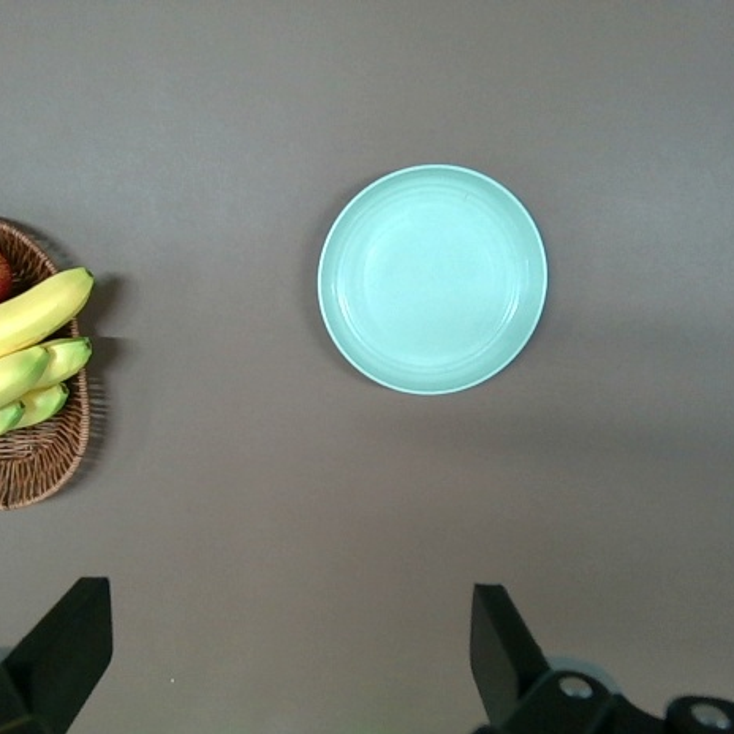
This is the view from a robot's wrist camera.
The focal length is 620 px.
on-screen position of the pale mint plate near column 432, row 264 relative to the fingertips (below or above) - above
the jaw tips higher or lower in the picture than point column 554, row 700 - higher
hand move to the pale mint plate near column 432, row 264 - 0.101 m to the right, 0.137 m up, 0.400 m forward
